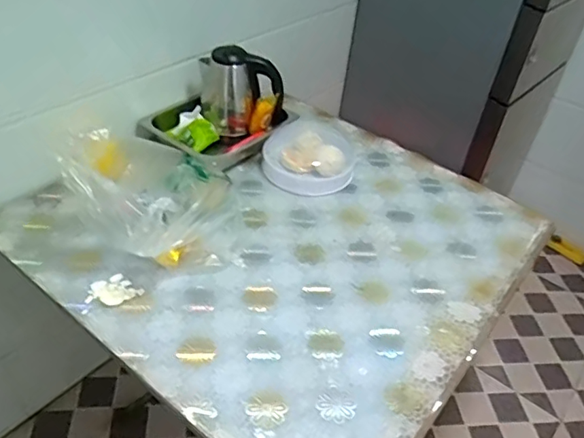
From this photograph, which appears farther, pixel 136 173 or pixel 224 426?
pixel 136 173

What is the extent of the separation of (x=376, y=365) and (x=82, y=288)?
1.792 feet

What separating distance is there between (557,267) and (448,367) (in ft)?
5.516

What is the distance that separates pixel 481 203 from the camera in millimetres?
1242

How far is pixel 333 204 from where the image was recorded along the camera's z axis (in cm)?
125.0

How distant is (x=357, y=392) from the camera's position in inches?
33.49

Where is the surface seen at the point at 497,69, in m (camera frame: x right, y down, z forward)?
(0.626, -0.456, 1.603)

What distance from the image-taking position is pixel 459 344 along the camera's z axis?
3.069 ft

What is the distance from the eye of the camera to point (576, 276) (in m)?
2.277

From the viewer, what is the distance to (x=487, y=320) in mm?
993

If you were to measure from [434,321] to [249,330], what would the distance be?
1.123ft

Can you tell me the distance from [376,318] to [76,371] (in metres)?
1.068

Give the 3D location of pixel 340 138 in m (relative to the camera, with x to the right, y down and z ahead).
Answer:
(0.126, -0.207, 1.354)

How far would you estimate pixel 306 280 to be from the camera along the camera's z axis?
102.3 cm

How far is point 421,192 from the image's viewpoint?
1.283 m

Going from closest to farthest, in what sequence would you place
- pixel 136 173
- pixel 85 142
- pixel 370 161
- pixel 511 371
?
pixel 85 142, pixel 136 173, pixel 370 161, pixel 511 371

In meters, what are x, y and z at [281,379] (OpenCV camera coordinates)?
(-0.018, 0.263, 0.856)

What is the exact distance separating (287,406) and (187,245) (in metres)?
0.358

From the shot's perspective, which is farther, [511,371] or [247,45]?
[247,45]

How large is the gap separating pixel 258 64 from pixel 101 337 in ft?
2.474

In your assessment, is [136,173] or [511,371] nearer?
[136,173]

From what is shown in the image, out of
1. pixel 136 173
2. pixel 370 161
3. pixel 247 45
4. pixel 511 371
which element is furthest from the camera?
pixel 247 45

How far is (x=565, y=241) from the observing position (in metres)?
2.338
